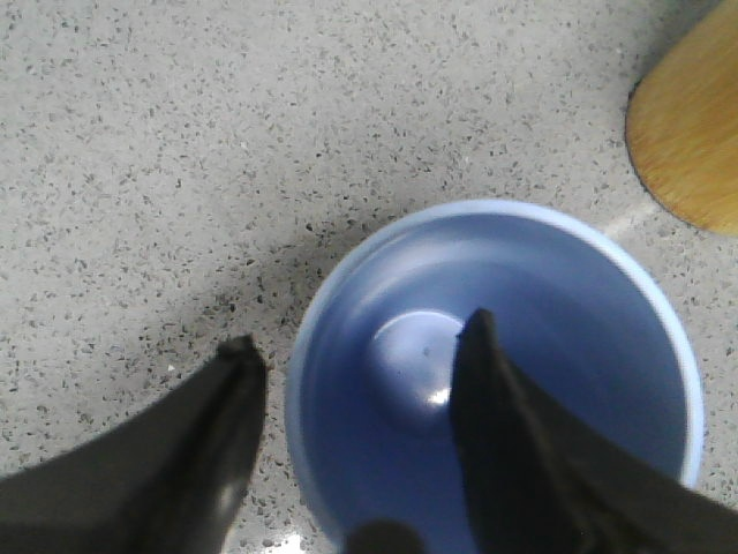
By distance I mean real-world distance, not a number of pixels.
- Judging from the image, how far is the point at 234,45 from the point at 34,103?
- Close to 82 millimeters.
- Judging from the image, how far is the point at 375,463 from the point at 317,252?
- Close to 96 millimeters.
- Judging from the image, how far is the point at 140,514 from the point at 475,262?
- Close to 98 millimeters.
- Estimate the distance from the camera to the point at 234,45.
- Depth: 234 millimeters.
- Is the point at 317,252 farther from the camera than the point at 375,463, or is it the other way around?
- The point at 317,252, by depth.
- What's the distance from my viewpoint to the point at 34,103?
- The depth is 226 millimeters.
- In this picture, how far from the camera is the point at 454,248?
- Approximately 134 millimeters.
